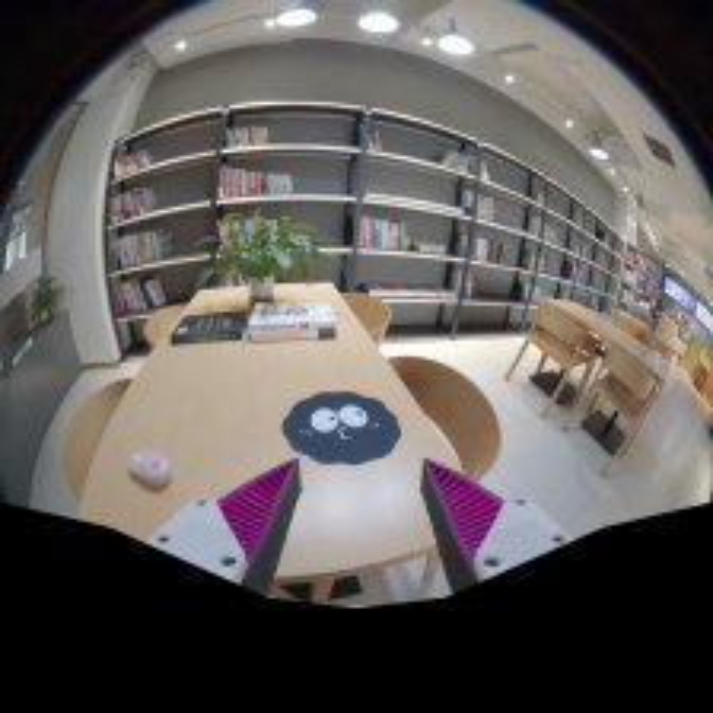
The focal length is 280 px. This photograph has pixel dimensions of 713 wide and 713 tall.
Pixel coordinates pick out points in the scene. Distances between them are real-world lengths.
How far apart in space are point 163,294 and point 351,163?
6.634ft

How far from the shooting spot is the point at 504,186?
7.623ft

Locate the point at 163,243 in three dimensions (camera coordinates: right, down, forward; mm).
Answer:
(-1644, -954, 1790)

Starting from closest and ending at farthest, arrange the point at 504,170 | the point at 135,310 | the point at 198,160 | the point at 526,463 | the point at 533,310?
the point at 526,463 → the point at 198,160 → the point at 135,310 → the point at 504,170 → the point at 533,310

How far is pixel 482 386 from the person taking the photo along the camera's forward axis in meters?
2.065

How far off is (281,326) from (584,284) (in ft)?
15.003

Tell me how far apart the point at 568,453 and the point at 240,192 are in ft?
10.061

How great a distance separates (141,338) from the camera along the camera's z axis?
2.236 metres

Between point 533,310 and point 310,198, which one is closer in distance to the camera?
point 310,198

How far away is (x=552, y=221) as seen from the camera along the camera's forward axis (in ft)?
8.659

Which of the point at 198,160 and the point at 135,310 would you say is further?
the point at 135,310

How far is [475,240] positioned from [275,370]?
250.4cm

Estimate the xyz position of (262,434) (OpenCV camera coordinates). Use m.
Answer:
(-0.174, 0.145, 0.478)

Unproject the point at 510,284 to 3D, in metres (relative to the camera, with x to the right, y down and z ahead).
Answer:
(1.923, -0.886, 3.030)

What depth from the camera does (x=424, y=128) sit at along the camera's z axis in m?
1.830

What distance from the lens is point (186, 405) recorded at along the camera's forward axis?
20.19 inches

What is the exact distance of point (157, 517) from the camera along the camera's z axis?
0.277 metres

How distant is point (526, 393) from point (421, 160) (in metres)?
2.113

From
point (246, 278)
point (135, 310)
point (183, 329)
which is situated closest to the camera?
point (183, 329)

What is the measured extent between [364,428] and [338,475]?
0.403ft

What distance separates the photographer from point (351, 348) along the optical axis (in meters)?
0.808

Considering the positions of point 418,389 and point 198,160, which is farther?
point 198,160

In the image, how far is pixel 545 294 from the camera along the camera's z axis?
315.0 cm
